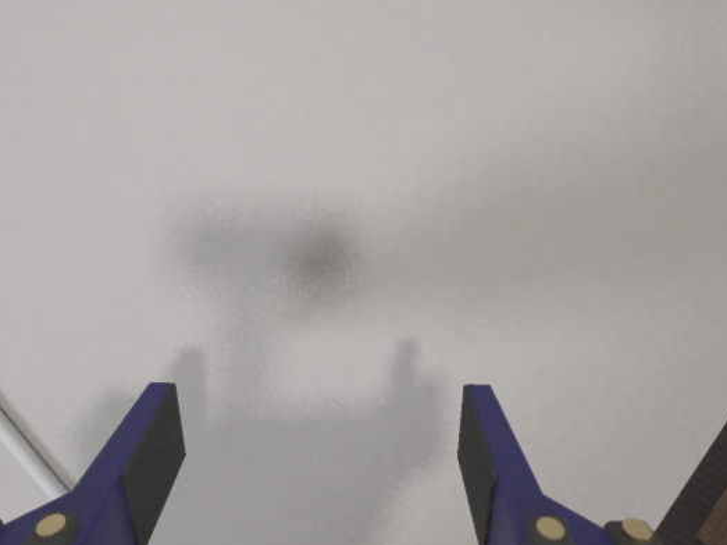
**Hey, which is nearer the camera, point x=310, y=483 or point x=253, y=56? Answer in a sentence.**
It looks like point x=253, y=56 is nearer.

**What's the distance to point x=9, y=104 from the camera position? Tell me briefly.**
Roughly 158 millimeters from the viewpoint.

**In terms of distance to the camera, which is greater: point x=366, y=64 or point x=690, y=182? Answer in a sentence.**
Point x=690, y=182 is farther.

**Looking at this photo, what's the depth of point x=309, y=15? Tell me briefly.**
Roughly 175 millimeters from the viewpoint.

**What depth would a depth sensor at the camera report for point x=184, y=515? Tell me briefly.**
206 millimeters or so.

